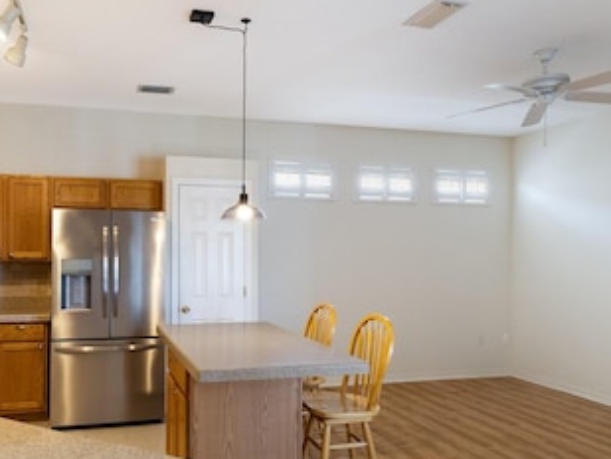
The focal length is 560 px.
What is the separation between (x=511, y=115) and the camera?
568 cm

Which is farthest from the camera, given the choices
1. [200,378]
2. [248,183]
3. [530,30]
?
[248,183]

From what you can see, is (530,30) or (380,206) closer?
(530,30)

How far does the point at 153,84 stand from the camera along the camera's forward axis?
4374 mm

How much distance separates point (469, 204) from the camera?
6539mm

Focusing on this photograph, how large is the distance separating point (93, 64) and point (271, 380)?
8.48 feet

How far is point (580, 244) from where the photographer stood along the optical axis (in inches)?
231

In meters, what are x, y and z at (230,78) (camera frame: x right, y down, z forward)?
(-0.60, -1.15, 4.27)

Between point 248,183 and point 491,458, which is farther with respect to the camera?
point 248,183

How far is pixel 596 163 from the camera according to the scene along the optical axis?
227 inches

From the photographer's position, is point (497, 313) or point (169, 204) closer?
point (169, 204)

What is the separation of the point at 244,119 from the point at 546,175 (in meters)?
3.27

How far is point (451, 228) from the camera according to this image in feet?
21.2

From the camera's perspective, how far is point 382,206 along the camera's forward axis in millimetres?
6136

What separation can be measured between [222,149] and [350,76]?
1656 millimetres

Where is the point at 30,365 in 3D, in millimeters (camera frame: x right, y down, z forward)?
(-2202, 1082, 4139)

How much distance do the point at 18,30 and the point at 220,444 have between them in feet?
8.25

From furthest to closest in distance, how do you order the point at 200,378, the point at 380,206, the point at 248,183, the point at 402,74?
the point at 380,206 > the point at 248,183 > the point at 402,74 > the point at 200,378

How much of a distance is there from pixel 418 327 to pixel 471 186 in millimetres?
1698

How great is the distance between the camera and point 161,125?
5.23m

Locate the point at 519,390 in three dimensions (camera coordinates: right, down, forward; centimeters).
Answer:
(212, 165, 591)

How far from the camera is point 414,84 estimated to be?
14.9 feet

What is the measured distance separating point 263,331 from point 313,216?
2.41 meters
